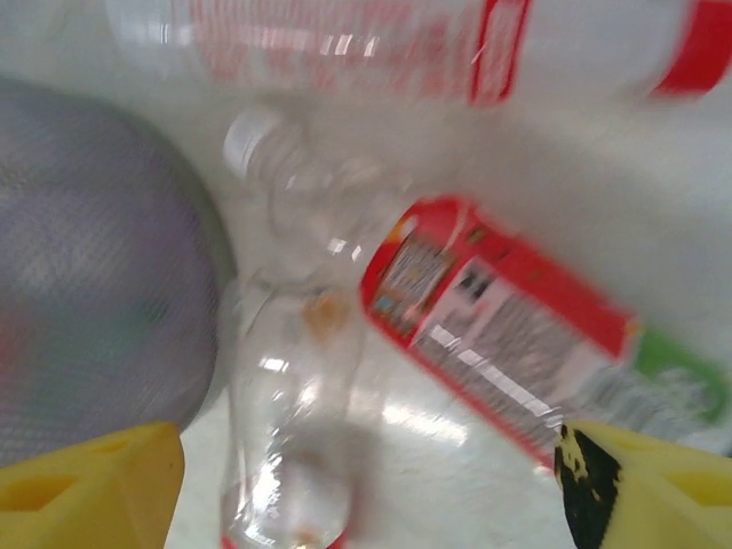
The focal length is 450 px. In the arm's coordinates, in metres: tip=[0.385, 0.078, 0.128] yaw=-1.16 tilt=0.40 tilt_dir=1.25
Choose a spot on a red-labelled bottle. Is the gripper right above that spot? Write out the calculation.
Red-labelled bottle: pixel (503, 332)
Spot straight below the gripper: (420, 349)
Error right in the picture ≈ 0.026 m
Error up in the picture ≈ 0.009 m
Picture right, in the arm's axes = (cos(yaw), sin(yaw)) = (cos(-1.16), sin(-1.16)) = (0.399, -0.917)
Picture up, in the arm's axes = (-sin(yaw), cos(yaw)) = (0.917, 0.399)
Move = error right × picture right + error up × picture up = 0.026 × (0.399, -0.917) + 0.009 × (0.917, 0.399) = (0.019, -0.020) m
Target = tip + move = (0.385, 0.078) + (0.019, -0.020) = (0.404, 0.058) m
Distance to move = √(0.019² + (-0.020)²) = 0.028 m
Lined up (within 0.02 m)? 0.028 ≥ 0.02, so no
